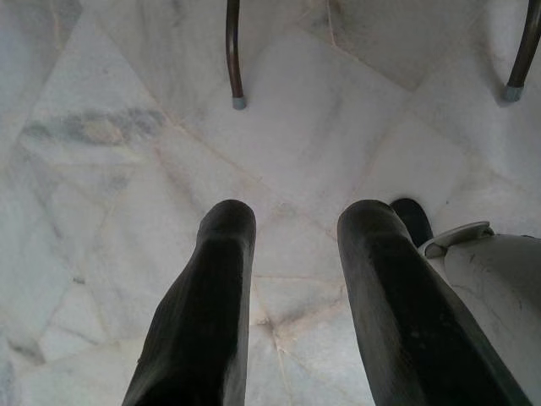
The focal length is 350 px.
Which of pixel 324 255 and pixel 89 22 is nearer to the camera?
pixel 324 255

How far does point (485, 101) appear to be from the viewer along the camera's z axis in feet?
1.774

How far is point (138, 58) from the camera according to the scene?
684 mm

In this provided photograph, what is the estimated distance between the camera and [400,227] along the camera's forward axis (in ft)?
0.292

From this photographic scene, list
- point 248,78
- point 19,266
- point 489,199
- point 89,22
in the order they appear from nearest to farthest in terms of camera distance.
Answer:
point 489,199, point 248,78, point 89,22, point 19,266

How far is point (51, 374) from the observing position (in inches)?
30.80

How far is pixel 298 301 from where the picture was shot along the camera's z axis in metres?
0.626

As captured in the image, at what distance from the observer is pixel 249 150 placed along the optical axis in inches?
24.99

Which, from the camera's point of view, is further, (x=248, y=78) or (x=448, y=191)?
(x=248, y=78)

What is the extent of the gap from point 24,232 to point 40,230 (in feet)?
0.153

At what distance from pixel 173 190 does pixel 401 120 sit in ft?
1.420

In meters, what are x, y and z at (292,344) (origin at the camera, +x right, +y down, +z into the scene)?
(0.034, 0.261, 0.632)

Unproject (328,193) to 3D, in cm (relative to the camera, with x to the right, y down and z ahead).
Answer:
(9.6, -1.4, 60.5)

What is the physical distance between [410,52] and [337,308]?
1.465ft

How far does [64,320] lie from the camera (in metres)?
0.765

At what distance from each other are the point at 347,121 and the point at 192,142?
0.949 ft

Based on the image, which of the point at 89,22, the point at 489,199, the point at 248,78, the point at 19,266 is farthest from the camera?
the point at 19,266

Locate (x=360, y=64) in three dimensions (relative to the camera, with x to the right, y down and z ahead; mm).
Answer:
(147, -231, 584)

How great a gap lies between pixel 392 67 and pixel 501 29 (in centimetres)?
16.5

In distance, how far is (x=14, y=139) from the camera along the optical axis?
0.778 m

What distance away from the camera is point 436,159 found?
561mm

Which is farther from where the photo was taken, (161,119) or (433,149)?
(161,119)

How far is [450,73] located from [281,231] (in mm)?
381
